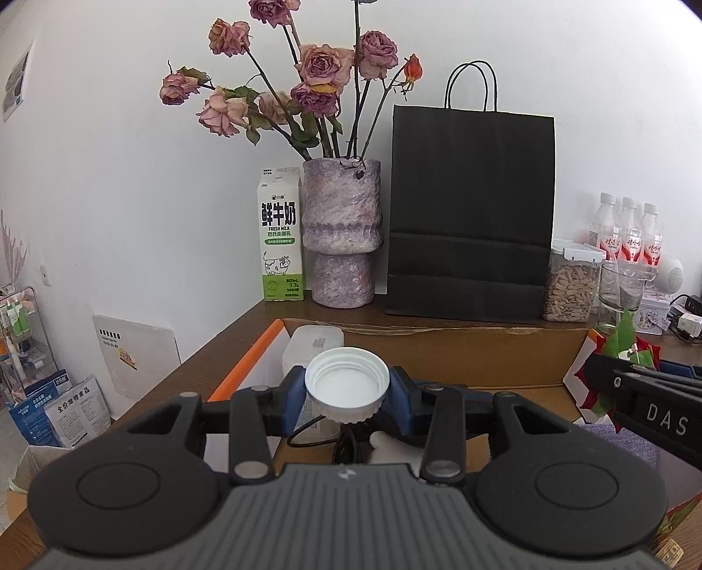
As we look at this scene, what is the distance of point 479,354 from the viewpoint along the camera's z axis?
0.304 m

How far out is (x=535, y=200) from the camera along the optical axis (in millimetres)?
416

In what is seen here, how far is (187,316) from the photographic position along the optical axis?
78.0 centimetres

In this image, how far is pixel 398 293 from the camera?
510mm

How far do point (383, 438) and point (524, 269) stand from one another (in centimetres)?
37.6

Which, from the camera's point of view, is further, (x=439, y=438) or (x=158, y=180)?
(x=158, y=180)

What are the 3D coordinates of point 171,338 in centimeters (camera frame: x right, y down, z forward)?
(-49.7, 12.6, 81.8)

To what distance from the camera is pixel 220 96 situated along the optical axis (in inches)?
14.39

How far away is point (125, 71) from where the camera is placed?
59.3 centimetres

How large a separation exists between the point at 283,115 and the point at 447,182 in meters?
0.287

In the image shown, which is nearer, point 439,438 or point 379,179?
point 439,438

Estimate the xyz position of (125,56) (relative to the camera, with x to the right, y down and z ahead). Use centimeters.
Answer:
(-63.4, -67.3, 57.6)

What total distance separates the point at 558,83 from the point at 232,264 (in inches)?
30.81

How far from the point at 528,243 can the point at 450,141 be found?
0.632 ft

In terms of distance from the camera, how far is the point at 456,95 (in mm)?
477

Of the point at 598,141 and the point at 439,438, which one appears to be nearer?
the point at 439,438

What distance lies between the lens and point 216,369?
1.194ft

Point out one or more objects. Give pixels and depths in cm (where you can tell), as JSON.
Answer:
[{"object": "black paper bag", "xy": [469, 210], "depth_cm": 45.6}, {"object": "milk carton", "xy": [281, 237], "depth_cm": 54.8}, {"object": "translucent plastic tub", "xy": [316, 341], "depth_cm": 25.5}, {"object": "rose", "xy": [622, 346]}, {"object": "white screw cap", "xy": [348, 382], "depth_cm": 14.0}, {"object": "open cardboard box", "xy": [460, 346], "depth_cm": 30.4}]
